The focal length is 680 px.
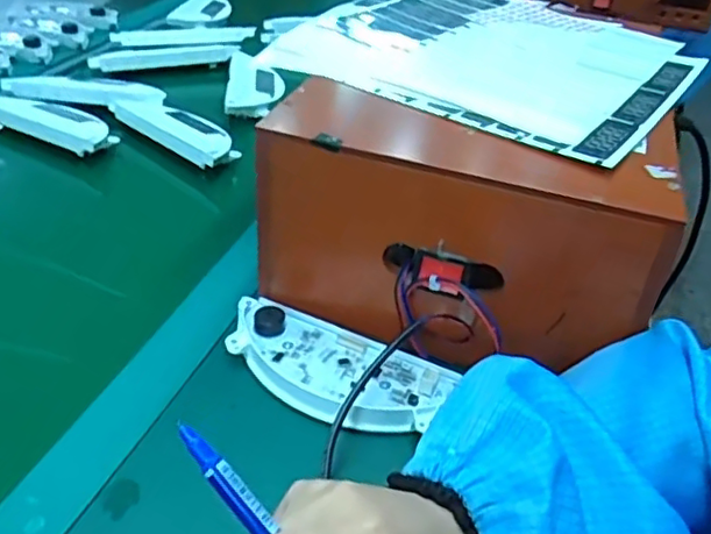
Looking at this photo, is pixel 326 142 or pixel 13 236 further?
pixel 13 236

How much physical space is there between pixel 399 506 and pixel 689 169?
1.730 feet

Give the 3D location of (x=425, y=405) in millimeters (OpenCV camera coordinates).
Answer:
(44, 86, 429)

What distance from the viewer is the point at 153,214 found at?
671mm

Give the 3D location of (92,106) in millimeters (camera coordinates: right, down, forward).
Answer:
(-291, -180, 772)

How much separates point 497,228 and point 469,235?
0.80 inches

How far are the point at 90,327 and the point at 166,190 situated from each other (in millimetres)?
227

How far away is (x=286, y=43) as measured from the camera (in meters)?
0.54

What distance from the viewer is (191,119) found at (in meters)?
0.75

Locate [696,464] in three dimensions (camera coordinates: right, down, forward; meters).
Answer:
(0.183, 0.106, 0.362)

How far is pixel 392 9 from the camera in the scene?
627mm

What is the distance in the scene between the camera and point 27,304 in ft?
1.73

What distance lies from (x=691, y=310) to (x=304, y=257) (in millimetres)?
1706

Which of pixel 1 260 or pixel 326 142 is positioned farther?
pixel 1 260

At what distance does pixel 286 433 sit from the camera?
1.432 ft

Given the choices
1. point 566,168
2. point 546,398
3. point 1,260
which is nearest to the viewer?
point 546,398

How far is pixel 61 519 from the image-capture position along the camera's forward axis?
0.38 metres

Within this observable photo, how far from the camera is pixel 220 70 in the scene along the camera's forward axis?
913 mm

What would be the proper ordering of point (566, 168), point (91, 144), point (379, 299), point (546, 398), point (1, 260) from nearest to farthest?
point (546, 398)
point (566, 168)
point (379, 299)
point (1, 260)
point (91, 144)

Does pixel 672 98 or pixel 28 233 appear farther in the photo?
pixel 28 233

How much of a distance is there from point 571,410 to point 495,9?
0.44 meters

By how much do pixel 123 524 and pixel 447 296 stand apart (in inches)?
8.90

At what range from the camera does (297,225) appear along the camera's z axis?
18.84 inches
